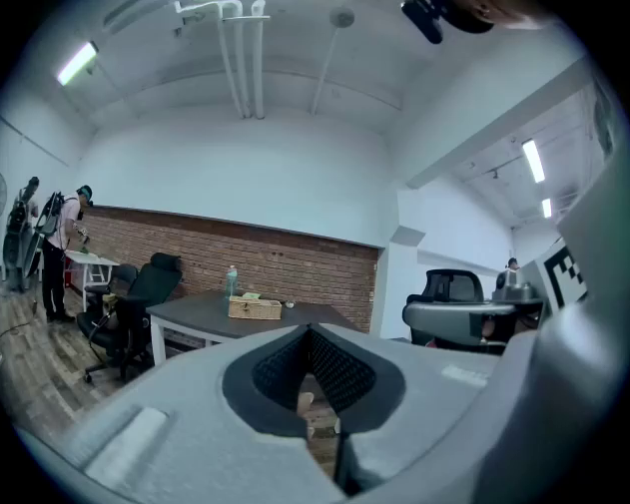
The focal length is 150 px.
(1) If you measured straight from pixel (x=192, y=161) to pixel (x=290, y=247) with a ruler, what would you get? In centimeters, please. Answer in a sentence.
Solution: It's about 148 centimetres.
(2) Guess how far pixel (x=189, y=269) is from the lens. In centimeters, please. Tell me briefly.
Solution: Looks like 125 centimetres.
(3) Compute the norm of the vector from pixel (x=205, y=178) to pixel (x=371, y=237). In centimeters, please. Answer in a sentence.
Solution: I'd say 186 centimetres.
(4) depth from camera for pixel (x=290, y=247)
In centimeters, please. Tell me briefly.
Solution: Around 149 centimetres.
